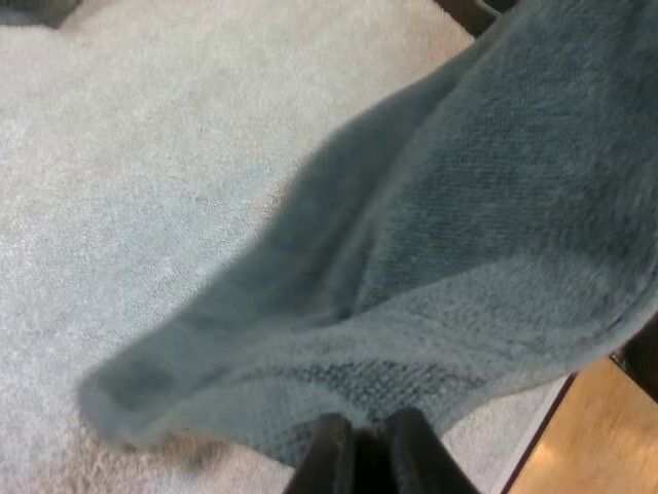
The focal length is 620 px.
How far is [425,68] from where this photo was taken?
54.0 centimetres

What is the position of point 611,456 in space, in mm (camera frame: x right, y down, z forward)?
(181, 134, 426)

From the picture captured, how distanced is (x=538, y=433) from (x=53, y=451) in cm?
29.1

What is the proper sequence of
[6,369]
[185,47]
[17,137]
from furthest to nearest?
[185,47] > [17,137] > [6,369]

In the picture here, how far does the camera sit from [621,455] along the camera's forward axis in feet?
1.406

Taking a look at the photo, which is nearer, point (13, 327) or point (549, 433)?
point (13, 327)

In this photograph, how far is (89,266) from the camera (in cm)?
36.0

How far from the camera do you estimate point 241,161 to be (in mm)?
429

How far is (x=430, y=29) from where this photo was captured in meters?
0.567

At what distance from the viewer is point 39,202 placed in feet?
1.204

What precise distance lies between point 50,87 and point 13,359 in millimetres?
180

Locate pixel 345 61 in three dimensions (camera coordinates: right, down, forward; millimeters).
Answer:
(2, -159, 509)

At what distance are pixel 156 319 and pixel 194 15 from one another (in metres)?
0.246

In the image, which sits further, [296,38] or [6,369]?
[296,38]

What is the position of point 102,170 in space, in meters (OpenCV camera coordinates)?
(-0.149, -0.054, 0.390)

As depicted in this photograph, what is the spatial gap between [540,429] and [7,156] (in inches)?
14.72

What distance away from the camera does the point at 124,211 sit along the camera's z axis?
38.2cm

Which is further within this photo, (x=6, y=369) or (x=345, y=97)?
(x=345, y=97)

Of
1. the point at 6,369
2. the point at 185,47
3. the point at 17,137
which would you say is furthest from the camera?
the point at 185,47

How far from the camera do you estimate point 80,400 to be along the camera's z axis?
1.021 feet

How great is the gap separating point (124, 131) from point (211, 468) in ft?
0.724

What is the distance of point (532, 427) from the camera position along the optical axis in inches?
16.37

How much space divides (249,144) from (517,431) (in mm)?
264
